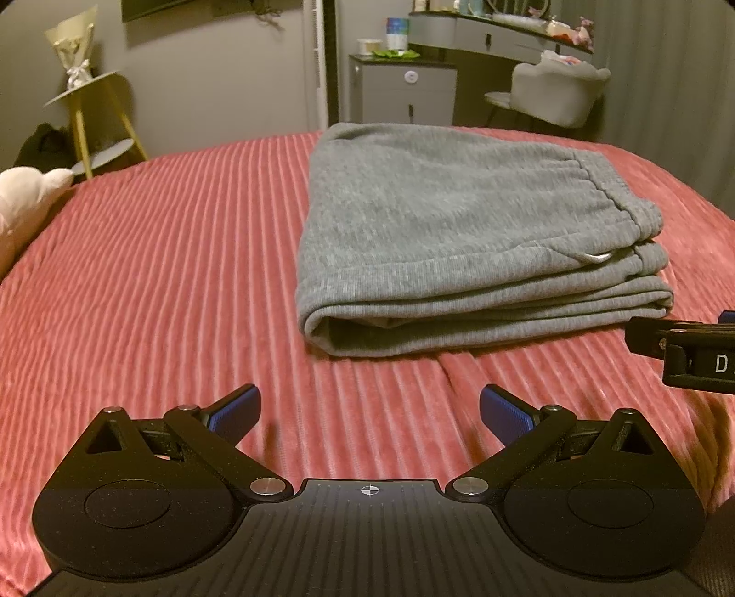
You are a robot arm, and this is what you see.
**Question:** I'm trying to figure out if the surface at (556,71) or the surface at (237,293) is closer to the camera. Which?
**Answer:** The surface at (237,293)

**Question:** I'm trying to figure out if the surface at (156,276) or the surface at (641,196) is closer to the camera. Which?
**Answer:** The surface at (156,276)

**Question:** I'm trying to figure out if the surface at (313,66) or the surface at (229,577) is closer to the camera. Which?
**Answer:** The surface at (229,577)

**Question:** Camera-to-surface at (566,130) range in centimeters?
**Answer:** 133.1 centimeters

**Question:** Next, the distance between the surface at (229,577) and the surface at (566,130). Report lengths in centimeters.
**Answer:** 187.8 centimeters

